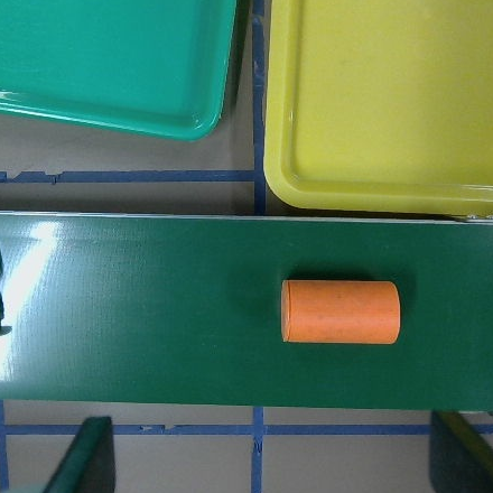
How far must I push the gripper forward so the fingertips line up with the orange cylinder? Answer: about 21.3 centimeters
sideways offset the orange cylinder vs gripper Answer: 5.4 centimeters right
